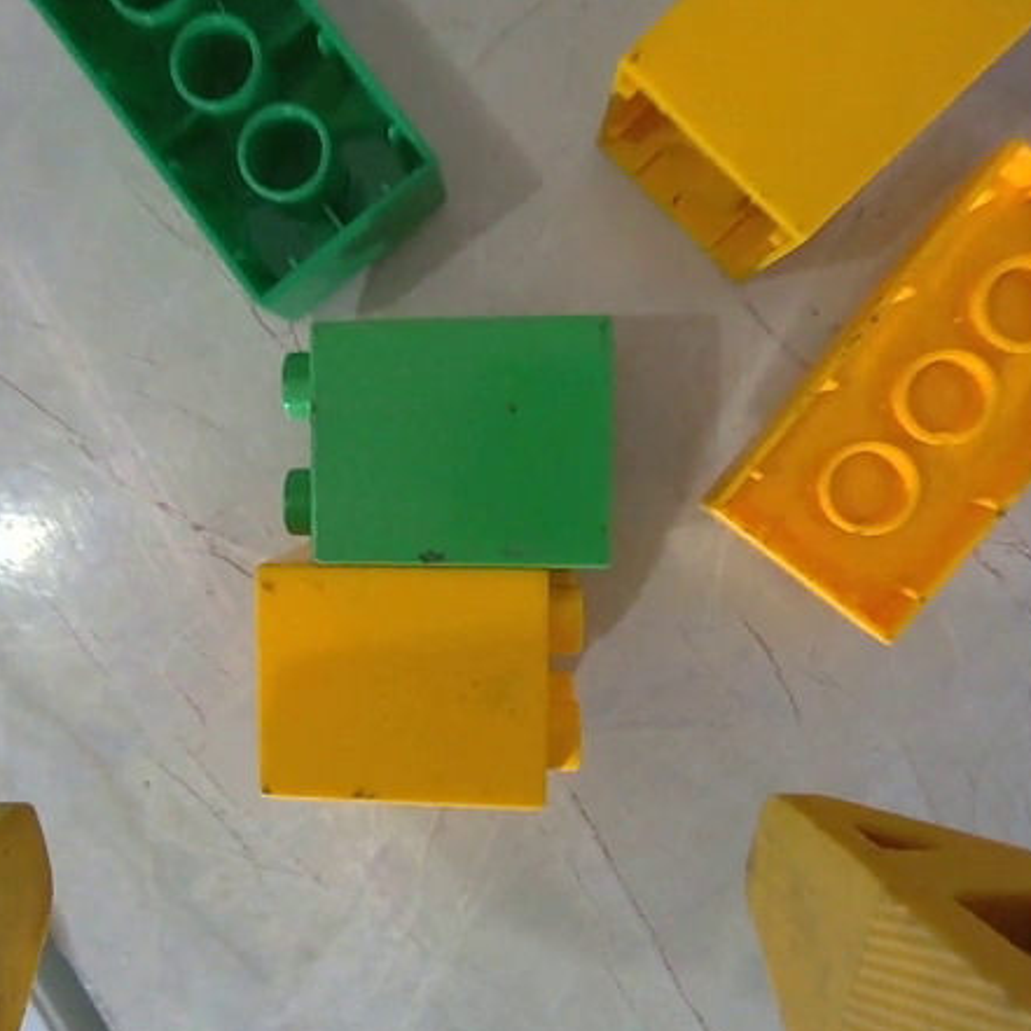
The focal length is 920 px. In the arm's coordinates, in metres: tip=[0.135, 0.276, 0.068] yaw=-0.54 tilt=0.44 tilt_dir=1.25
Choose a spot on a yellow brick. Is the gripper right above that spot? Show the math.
Yellow brick: at (410, 688)
Going straight down, the gripper lands at: (417, 765)
Gap right in the image ≈ -0.001 m
Gap up in the image ≈ 0.010 m
Image right, in the arm's axes = (cos(yaw), sin(yaw)) = (cos(-0.54), sin(-0.54)) = (0.858, -0.514)
Image up, in the arm's axes = (-sin(yaw), cos(yaw)) = (0.514, 0.858)
Move = gap right · image right + gap up · image up = -0.001 · (0.858, -0.514) + 0.010 · (0.514, 0.858) = (0.004, 0.009) m
New position = tip + move = (0.135, 0.276) + (0.004, 0.009) = (0.139, 0.285) m
Distance to move = √(0.004² + 0.009²) = 0.010 m
Lined up (within 0.02 m)? 0.010 < 0.02, so yes
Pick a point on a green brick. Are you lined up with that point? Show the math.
Green brick: at (202, 40)
Going straight down, the gripper lands at: (417, 765)
Gap right in the image ≈ -0.030 m
Gap up in the image ≈ 0.099 m
Image right, in the arm's axes = (cos(yaw), sin(yaw)) = (cos(-0.54), sin(-0.54)) = (0.858, -0.514)
Image up, in the arm's axes = (-sin(yaw), cos(yaw)) = (0.514, 0.858)
Move = gap right · image right + gap up · image up = -0.030 · (0.858, -0.514) + 0.099 · (0.514, 0.858) = (0.025, 0.100) m
New position = tip + move = (0.135, 0.276) + (0.025, 0.100) = (0.160, 0.376) m
Distance to move = √(0.025² + 0.100²) = 0.103 m
Lined up (within 0.02 m)? 0.103 ≥ 0.02, so no
